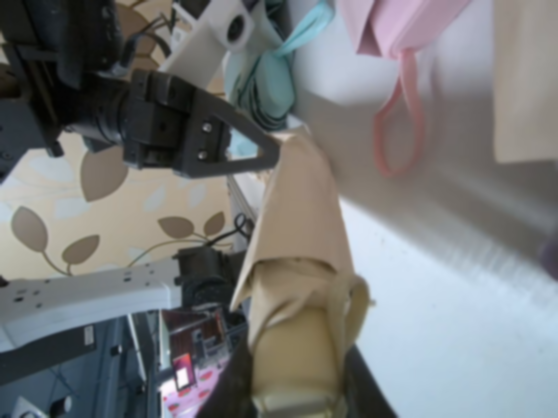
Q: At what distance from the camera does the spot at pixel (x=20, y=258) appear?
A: Around 61.5 cm.
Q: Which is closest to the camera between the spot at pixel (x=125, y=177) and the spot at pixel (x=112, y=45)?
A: The spot at pixel (x=112, y=45).
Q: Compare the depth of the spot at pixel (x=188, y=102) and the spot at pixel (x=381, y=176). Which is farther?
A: The spot at pixel (x=188, y=102).
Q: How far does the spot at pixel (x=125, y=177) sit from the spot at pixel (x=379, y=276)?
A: Around 64.2 cm.
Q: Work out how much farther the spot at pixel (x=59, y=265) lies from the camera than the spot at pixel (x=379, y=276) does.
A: Around 50.4 cm.
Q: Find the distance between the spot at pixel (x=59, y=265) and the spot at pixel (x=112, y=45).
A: Around 68.6 cm.
